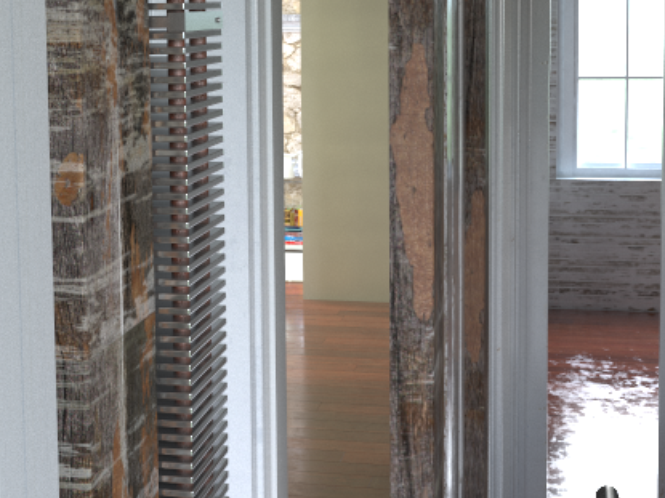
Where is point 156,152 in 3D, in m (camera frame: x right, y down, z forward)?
(-0.13, -0.07, 1.02)

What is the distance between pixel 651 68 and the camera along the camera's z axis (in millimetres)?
8694

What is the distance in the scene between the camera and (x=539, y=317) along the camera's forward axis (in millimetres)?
5100

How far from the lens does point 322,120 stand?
8.93 metres

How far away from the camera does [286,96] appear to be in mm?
11008

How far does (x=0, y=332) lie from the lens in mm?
776

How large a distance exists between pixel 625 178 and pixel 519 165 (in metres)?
3.93

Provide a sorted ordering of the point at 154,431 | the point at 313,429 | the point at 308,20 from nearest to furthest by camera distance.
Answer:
the point at 154,431
the point at 313,429
the point at 308,20

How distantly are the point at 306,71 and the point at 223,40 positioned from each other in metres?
6.49

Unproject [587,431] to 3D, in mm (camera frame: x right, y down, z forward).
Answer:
(1105, 791, 6417)

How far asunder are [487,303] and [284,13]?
7557 millimetres

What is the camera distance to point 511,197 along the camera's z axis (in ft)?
16.1

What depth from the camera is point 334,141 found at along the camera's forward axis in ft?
29.3

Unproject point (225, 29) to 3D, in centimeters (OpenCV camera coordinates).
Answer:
(-19, -38, 244)

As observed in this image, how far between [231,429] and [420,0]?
2.90ft

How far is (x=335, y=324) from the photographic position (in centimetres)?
845

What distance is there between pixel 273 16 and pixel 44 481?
1.71m

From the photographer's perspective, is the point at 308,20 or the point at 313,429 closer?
the point at 313,429

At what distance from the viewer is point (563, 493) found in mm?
5627

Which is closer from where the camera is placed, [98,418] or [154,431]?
[98,418]

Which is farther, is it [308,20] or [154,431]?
[308,20]

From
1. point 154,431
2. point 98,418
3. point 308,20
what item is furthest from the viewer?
point 308,20

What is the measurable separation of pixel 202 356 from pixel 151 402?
6 centimetres
